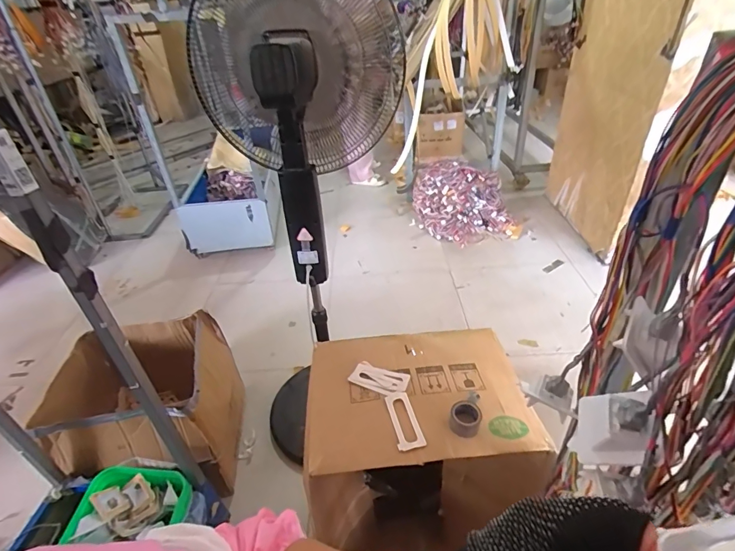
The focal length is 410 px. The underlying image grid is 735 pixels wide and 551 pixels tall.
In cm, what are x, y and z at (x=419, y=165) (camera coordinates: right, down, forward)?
(30.8, -65.6, 243.3)

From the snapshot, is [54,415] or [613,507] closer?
[613,507]

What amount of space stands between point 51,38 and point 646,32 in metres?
2.564

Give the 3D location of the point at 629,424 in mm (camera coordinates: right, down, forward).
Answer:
(203, 116, 317)

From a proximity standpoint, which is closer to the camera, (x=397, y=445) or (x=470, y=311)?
(x=397, y=445)

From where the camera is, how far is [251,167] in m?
2.332

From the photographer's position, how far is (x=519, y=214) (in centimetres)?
227.9

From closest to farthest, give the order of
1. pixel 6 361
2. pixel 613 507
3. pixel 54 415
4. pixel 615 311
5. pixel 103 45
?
1. pixel 613 507
2. pixel 615 311
3. pixel 54 415
4. pixel 6 361
5. pixel 103 45

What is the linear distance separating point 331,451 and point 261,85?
2.083 ft

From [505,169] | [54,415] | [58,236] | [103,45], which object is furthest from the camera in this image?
[505,169]

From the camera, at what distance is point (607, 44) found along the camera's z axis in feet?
6.095

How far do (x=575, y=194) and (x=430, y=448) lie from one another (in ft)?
6.402

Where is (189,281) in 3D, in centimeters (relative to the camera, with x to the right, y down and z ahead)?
(-87.8, 3.0, 201.5)

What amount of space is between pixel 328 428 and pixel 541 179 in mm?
2315

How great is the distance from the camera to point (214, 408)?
1.107 meters

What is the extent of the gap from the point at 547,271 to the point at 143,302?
6.300ft

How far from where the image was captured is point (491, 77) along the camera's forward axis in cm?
225.7

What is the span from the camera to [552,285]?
175.9 cm

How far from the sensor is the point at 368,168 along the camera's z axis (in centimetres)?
273.2

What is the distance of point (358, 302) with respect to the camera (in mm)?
1833

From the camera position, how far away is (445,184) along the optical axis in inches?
87.06

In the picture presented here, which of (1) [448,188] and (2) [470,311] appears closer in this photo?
(2) [470,311]

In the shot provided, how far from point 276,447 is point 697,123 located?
1.270m
